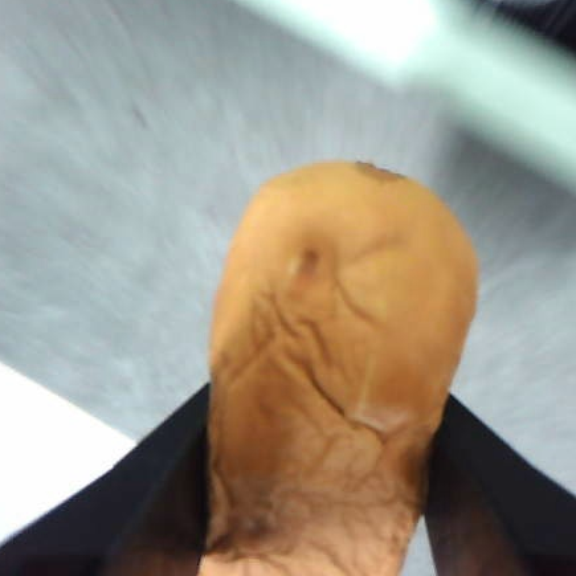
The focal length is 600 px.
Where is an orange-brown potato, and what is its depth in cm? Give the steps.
Location: (344, 310)
Edges: (210, 364), (451, 380)
Apparent span = √((451 - 210)² + (380 - 364)²) = 242 px
Physical span ≈ 4.0 cm
Distance from the camera = focal length × physical span / apparent span = 600 × 4.0 / 242 = 9.9 cm
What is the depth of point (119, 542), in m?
0.069
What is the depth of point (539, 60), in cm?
13.6
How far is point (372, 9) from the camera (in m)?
0.194
